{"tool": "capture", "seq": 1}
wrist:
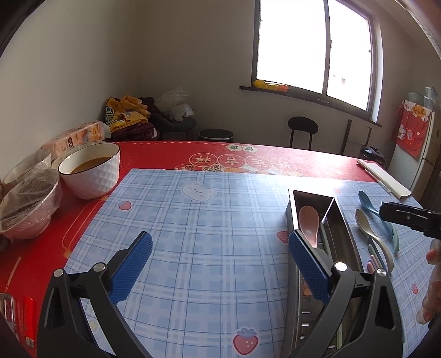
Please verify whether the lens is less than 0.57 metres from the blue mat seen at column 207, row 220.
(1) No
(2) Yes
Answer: 2
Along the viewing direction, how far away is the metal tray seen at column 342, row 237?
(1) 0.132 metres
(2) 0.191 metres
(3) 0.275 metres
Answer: 2
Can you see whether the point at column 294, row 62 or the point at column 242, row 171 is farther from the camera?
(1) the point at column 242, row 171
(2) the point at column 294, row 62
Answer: 2
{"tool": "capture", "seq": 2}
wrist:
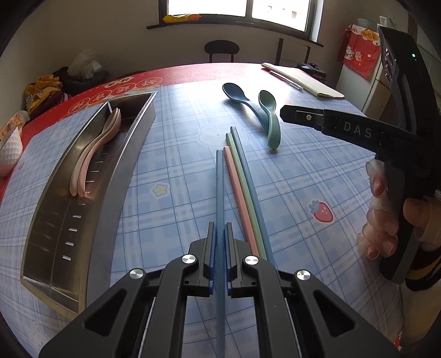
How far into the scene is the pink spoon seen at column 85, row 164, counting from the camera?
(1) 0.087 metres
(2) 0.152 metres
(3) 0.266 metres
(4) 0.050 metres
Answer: 2
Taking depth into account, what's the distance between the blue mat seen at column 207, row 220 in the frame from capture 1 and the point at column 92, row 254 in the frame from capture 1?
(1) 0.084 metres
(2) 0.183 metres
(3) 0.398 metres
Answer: 2
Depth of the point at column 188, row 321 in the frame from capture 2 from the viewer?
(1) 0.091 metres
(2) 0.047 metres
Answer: 1
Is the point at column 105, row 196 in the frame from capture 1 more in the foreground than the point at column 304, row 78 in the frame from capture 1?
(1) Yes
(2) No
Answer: 1
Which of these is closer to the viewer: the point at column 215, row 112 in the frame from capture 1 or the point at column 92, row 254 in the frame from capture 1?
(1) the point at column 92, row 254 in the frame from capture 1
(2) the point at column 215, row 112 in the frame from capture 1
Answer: 1
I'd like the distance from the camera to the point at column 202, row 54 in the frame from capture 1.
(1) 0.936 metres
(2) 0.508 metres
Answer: 1
